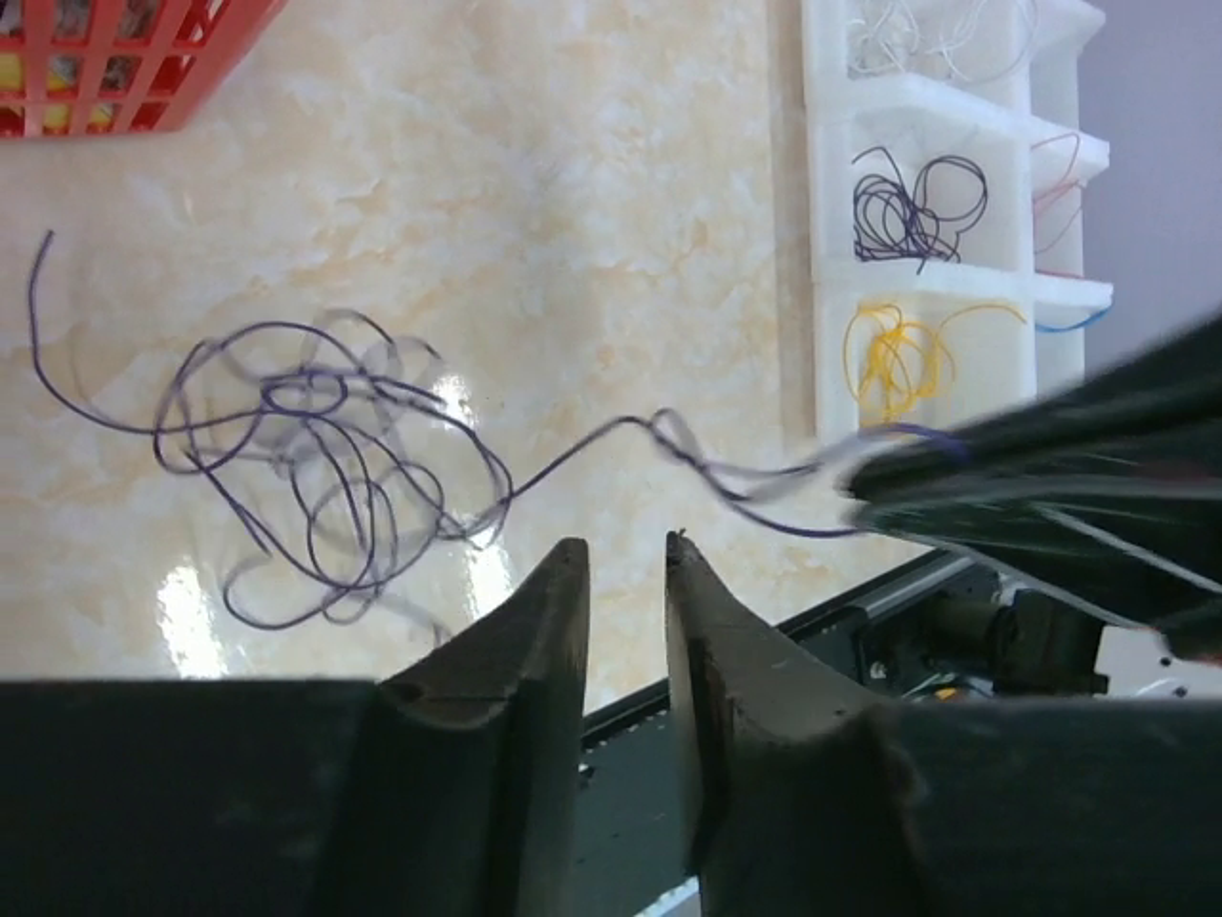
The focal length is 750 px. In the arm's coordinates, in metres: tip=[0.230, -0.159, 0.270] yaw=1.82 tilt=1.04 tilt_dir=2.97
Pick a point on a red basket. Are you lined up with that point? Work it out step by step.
Red basket: at (86, 65)
Going straight down, the gripper lands at: (328, 515)
Gap right in the image ≈ -0.096 m
Gap up in the image ≈ 0.142 m
Image right, in the arm's axes = (cos(yaw), sin(yaw)) = (cos(1.82), sin(1.82)) = (-0.247, 0.969)
Image up, in the arm's axes = (-sin(yaw), cos(yaw)) = (-0.969, -0.247)
Move = gap right · image right + gap up · image up = -0.096 · (-0.247, 0.969) + 0.142 · (-0.969, -0.247) = (-0.114, -0.128) m
New position = tip + move = (0.230, -0.159) + (-0.114, -0.128) = (0.116, -0.287) m
Distance to move = √((-0.114)² + (-0.128)²) = 0.171 m
Lined up (within 0.02 m)? 0.171 ≥ 0.02, so no
